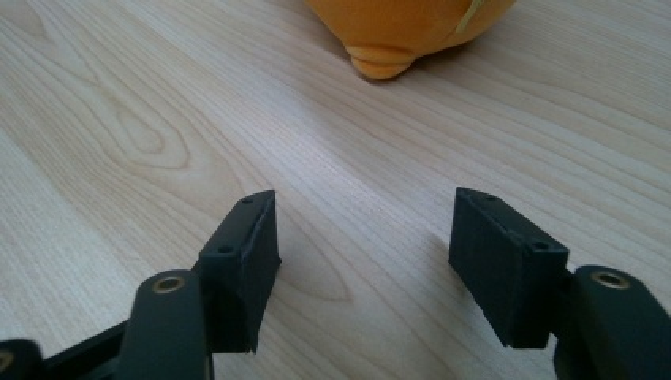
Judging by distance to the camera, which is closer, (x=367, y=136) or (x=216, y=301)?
(x=216, y=301)

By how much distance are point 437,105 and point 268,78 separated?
75 millimetres

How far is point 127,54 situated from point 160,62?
1.9 cm

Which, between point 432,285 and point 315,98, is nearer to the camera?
point 432,285

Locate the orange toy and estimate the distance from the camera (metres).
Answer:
[396,30], 0.128 metres

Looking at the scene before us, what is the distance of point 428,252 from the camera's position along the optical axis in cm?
11.1

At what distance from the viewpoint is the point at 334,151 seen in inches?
5.22

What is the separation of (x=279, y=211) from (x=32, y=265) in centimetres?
8.0

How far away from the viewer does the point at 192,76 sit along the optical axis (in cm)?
15.6

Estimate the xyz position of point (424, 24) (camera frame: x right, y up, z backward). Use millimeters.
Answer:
(33, 60, -125)

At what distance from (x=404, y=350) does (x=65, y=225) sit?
118mm

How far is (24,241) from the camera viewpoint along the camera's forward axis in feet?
0.373

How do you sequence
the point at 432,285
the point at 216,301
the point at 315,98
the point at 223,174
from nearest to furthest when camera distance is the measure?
the point at 216,301
the point at 432,285
the point at 223,174
the point at 315,98

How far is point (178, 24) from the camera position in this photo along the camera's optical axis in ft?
0.580

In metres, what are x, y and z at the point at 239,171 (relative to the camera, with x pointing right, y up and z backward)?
(-0.035, 0.007, -0.128)

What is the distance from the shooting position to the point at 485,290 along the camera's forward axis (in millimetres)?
76

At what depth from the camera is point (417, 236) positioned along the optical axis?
0.114 meters

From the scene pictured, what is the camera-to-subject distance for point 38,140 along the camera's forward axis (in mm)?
136
